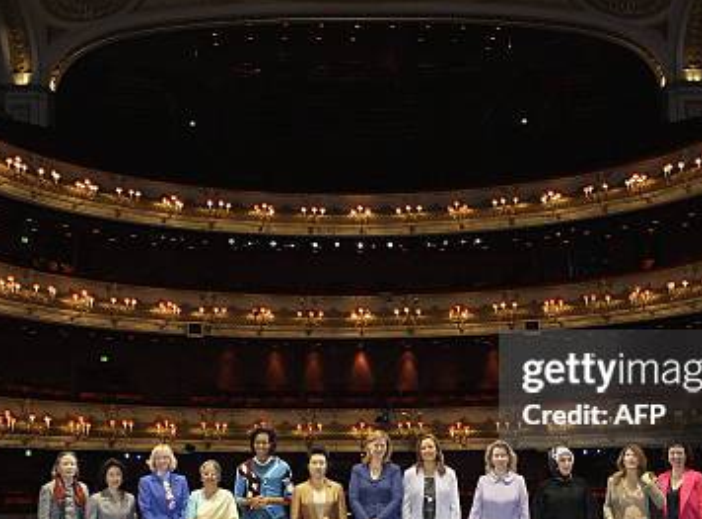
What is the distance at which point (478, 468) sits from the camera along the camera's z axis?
133 feet

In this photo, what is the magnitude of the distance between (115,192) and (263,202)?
5.05 meters

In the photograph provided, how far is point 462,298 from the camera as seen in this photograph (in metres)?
41.9

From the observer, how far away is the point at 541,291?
4048 cm

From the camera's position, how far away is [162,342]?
41.4m

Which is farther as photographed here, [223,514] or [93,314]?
[93,314]

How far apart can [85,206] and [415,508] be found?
27755 millimetres

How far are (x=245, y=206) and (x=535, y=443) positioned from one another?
1218cm

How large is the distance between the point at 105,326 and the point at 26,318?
2831mm

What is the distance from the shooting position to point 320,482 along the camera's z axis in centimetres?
1282

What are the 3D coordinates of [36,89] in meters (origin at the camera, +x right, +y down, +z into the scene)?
(-10.14, -5.48, 41.53)

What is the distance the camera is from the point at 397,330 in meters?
41.4

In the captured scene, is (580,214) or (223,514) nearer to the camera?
(223,514)

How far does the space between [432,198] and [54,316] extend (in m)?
13.1

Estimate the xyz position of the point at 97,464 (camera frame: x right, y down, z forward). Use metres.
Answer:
(-7.64, 6.19, 38.98)

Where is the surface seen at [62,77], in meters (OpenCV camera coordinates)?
(-9.63, -6.06, 42.92)

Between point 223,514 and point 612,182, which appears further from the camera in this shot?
point 612,182

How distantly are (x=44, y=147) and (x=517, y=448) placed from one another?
16975mm

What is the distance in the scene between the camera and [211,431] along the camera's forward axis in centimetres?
3914

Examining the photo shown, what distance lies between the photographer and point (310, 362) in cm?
4202

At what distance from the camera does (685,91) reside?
135ft
